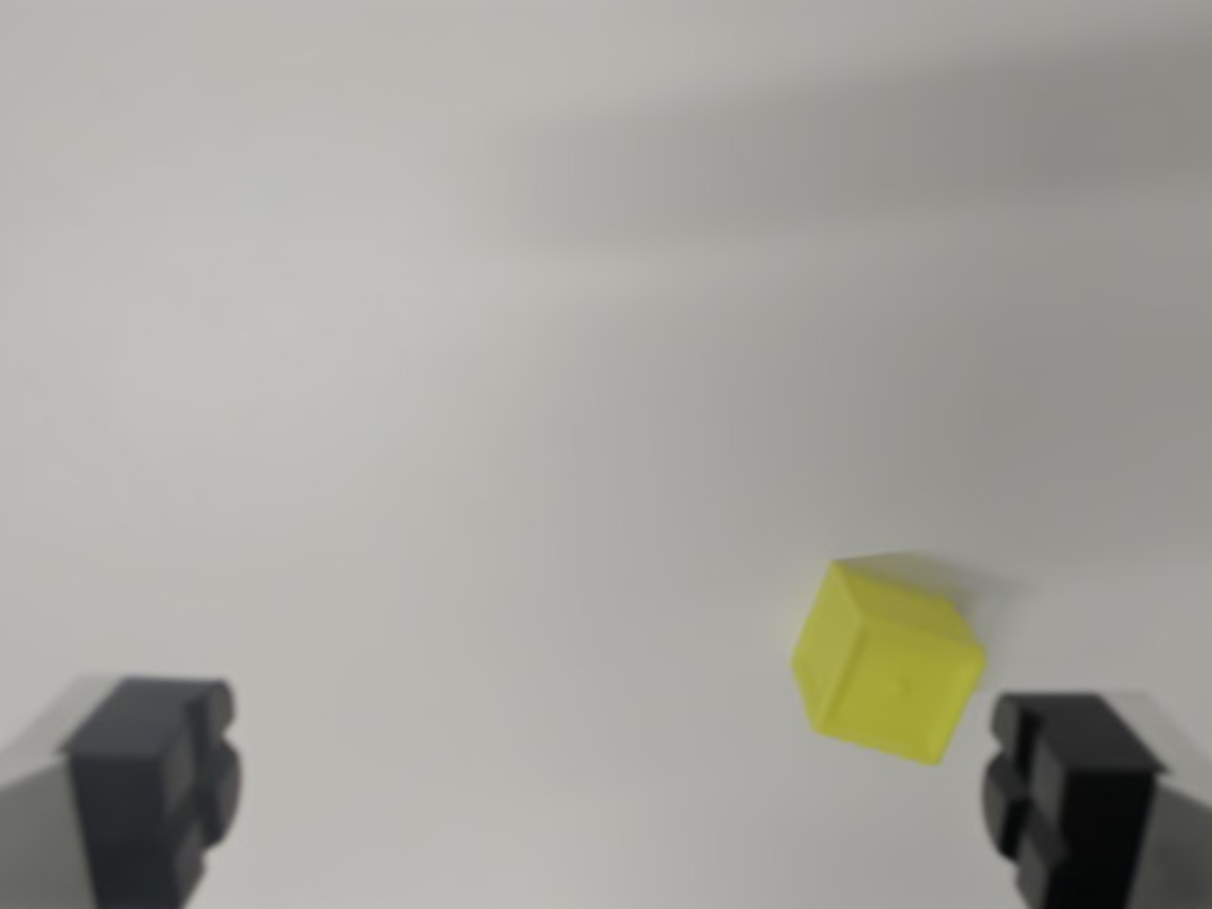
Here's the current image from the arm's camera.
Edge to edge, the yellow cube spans seventy-four millimetres.
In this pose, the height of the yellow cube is fifty-four millimetres.
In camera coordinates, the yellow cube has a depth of three hundred seventy-six millimetres.
